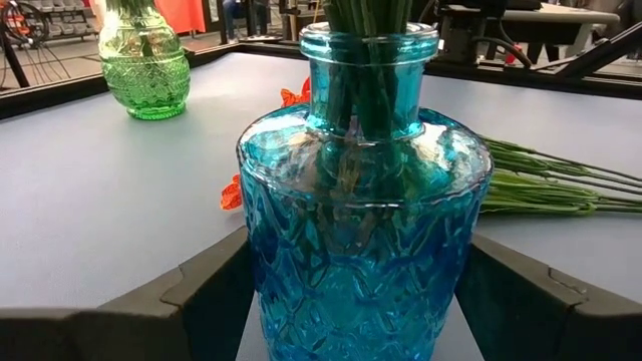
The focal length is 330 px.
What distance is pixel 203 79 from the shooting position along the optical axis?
432 millimetres

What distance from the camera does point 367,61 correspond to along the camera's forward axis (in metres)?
0.069

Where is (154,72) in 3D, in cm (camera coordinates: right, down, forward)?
(-15.2, -10.0, 29.1)

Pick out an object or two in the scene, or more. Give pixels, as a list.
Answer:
- blue glass vase (366, 231)

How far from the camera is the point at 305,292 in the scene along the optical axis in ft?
0.275

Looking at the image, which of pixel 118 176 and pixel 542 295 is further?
pixel 118 176

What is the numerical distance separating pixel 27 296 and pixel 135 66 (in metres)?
0.213

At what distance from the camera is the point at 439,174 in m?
0.074

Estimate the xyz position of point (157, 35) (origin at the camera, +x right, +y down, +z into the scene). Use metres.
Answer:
(-0.147, -0.132, 0.286)

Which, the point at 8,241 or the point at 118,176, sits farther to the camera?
the point at 118,176

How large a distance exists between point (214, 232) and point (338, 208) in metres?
0.127

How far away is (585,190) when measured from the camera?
200mm

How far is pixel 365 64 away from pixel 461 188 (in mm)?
34

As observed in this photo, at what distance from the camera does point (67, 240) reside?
169 millimetres

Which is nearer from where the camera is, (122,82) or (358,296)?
(358,296)

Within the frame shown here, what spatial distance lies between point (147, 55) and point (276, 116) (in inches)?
10.04

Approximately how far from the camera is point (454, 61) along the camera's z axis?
18.32 inches

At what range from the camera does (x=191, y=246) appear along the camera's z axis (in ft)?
0.550
